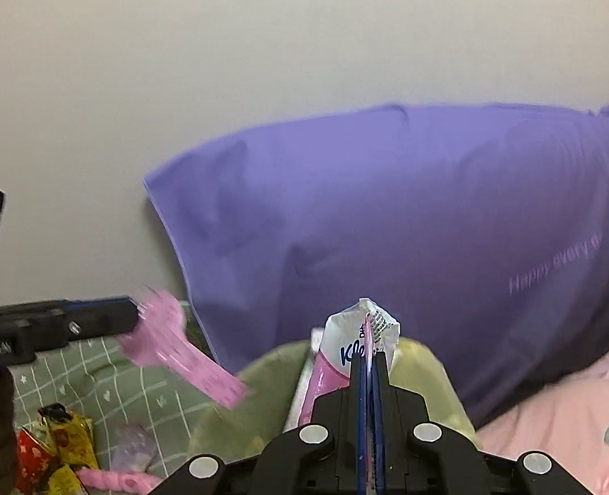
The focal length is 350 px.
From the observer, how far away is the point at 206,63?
0.41 metres

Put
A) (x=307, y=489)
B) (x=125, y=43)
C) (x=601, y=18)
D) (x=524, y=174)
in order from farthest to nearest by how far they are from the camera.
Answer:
(x=601, y=18), (x=524, y=174), (x=125, y=43), (x=307, y=489)

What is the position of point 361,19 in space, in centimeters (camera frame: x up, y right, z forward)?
(34.6, 6.9, 44.5)

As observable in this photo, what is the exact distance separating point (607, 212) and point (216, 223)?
73.8cm

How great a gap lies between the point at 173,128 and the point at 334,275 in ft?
0.94

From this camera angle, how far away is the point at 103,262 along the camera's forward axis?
44.8cm

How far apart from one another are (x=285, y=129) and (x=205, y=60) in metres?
0.15

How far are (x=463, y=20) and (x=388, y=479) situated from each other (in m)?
0.68

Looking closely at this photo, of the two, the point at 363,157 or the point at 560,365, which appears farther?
the point at 560,365

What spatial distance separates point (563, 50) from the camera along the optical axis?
570 millimetres

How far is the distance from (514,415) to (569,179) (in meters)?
0.43

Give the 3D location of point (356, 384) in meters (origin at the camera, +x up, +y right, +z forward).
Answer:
(-0.041, 0.015, 0.099)

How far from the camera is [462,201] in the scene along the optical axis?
1.419 feet

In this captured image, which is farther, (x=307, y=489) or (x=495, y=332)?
(x=495, y=332)

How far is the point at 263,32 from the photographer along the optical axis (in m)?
0.42

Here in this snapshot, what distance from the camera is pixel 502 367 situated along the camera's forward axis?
0.49 metres

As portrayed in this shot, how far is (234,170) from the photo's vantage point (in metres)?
0.41

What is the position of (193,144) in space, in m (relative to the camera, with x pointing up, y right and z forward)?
(0.138, -0.151, 0.442)

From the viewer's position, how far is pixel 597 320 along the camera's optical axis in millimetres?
552

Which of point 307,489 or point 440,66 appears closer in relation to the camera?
point 307,489

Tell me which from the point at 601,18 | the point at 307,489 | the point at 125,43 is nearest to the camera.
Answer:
the point at 307,489

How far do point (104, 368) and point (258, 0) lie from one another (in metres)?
0.55

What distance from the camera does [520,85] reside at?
0.57 m
